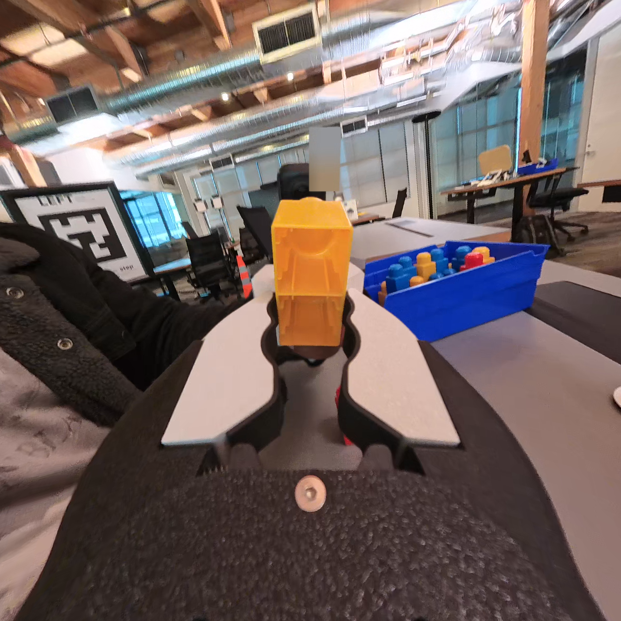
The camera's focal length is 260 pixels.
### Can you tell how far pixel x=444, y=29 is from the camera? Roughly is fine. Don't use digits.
twelve feet

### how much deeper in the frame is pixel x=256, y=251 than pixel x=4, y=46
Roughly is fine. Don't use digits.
eight feet

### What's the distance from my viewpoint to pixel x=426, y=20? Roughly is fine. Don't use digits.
nine feet

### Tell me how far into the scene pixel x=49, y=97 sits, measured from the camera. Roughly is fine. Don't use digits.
ten feet

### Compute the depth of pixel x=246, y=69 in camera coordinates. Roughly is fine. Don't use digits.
ten feet

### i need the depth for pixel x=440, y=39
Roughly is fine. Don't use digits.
fourteen feet

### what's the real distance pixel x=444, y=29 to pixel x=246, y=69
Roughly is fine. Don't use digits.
ten feet

